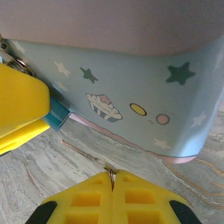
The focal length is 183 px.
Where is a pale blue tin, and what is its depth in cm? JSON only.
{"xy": [147, 84], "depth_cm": 5.4}
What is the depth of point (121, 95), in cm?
6.4
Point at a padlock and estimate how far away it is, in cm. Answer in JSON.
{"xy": [56, 116], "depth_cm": 9.0}
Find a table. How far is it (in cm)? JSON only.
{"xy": [203, 187], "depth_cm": 12.3}
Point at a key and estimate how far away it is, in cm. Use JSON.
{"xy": [85, 154], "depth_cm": 16.5}
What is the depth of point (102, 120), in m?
0.085
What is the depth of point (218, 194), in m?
0.119
